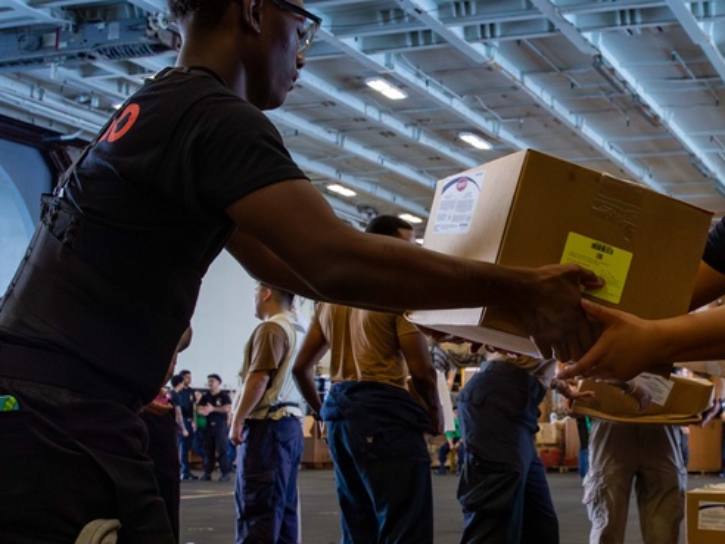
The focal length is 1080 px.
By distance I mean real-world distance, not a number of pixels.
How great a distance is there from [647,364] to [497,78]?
13.1m

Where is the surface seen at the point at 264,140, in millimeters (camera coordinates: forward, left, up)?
(1537, 132, 180)

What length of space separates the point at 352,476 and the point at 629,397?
47.6 inches

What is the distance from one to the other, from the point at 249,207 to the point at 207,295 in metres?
20.0

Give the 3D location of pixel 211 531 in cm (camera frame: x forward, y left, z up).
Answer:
(853, 116, -202)

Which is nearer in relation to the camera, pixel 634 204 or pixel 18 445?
pixel 18 445

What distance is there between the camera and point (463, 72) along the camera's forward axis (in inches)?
569

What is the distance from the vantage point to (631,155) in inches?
721

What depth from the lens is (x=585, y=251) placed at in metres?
1.98

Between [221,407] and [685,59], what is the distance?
7.88 m

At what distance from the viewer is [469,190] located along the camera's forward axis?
7.15 feet

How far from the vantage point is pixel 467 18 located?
38.6 ft

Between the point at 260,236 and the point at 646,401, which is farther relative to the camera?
the point at 646,401

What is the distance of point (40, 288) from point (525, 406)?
7.41 feet

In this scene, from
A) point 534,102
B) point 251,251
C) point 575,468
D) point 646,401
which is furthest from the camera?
point 575,468

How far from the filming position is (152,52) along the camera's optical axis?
12.5m

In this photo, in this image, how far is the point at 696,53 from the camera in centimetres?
1328

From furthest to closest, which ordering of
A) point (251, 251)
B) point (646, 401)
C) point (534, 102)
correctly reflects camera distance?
point (534, 102)
point (646, 401)
point (251, 251)

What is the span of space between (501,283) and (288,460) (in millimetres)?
3955

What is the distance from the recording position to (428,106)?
15902mm

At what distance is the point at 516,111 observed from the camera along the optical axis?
1605cm

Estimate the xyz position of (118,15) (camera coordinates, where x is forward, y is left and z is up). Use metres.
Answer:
(12.89, 2.71, 2.88)
